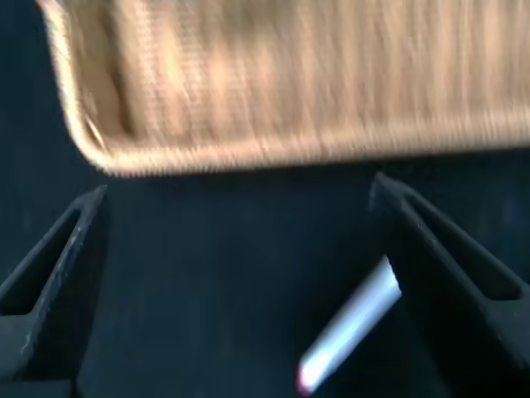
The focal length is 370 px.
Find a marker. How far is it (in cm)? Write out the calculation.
Location: (349, 335)
Opposite edges: (334, 317), (361, 340)
Apparent size = √((361 - 334)² + (340 - 317)²) = 35 px
Physical size ≈ 2.8 cm
Distance from the camera = focal length · physical size / apparent size = 370 · 2.8 / 35 = 29.6 cm
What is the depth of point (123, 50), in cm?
25.1
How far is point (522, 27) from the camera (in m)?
0.231
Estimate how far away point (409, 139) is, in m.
0.191
